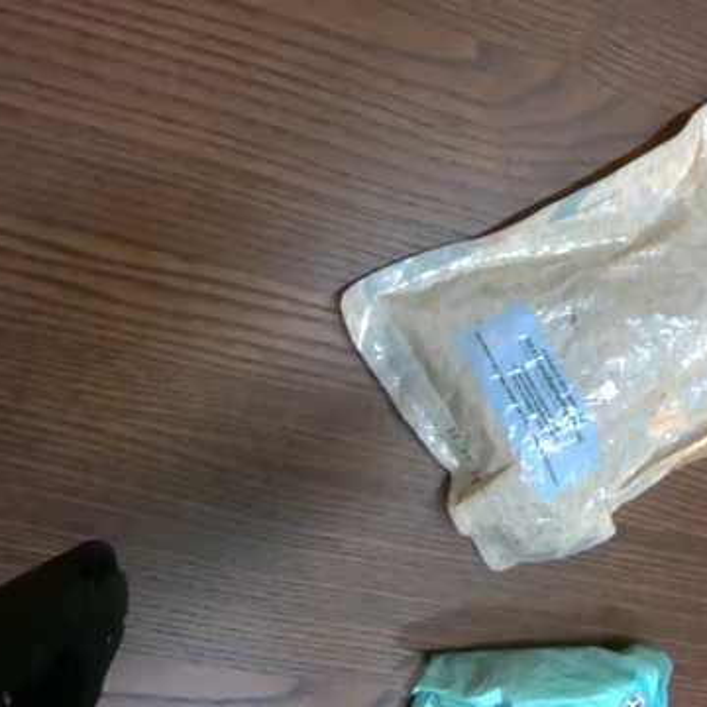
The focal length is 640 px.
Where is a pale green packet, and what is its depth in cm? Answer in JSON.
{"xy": [590, 676], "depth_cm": 27.6}
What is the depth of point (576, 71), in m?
0.285
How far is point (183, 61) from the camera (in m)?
0.250
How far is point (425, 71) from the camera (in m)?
0.271
